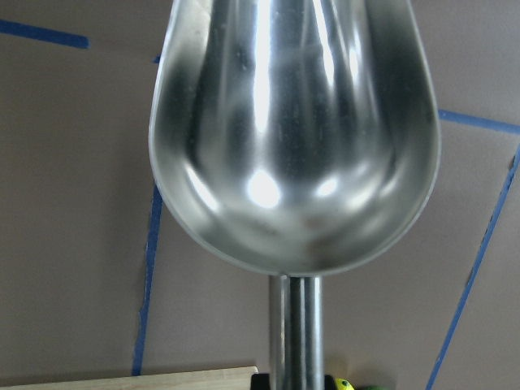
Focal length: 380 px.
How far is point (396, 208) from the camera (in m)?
0.13
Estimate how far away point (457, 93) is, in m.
0.40
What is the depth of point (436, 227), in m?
0.45
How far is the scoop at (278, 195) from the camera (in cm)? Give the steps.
Physical span ~ 9.5 cm
Opposite edges: (162, 195), (429, 195)
Span in pixels = 429 - 162 = 267 px
Distance = focal length * physical span / span in pixels = 380 * 9.5 / 267 = 13.5 cm
